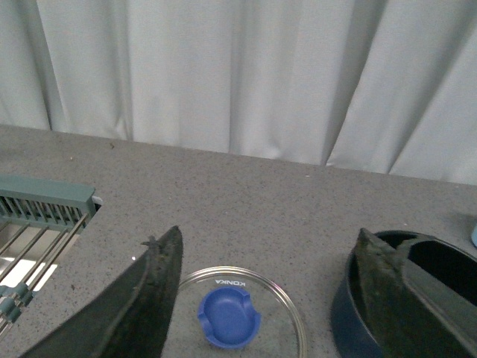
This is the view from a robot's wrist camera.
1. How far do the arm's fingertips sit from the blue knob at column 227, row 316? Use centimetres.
21.7 centimetres
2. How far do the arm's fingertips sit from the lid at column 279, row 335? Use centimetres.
26.5 centimetres
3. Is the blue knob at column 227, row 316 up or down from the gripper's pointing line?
down
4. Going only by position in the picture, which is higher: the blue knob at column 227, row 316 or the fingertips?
the fingertips
